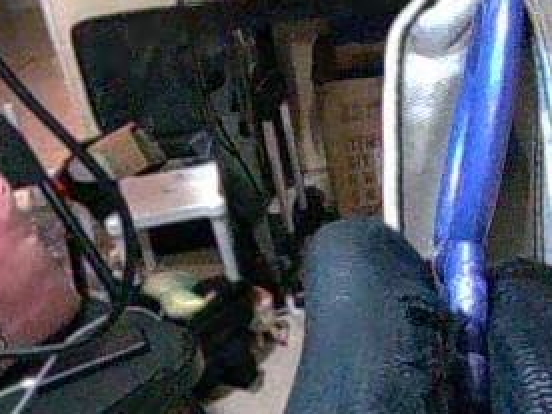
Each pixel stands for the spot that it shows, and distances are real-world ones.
| Distance (point <407, 261>, point <1, 313>) | 95.4cm |
| Distance (point <539, 269>, point <1, 403>) | 94.7cm |
| Distance (point <385, 341>, point <425, 289>) | 1.0cm |
| depth of point <425, 289> | 7.7cm |
| point <5, 217> z-depth | 98.5cm |
| more distant: point <385, 341> or point <539, 269> | point <539, 269> |
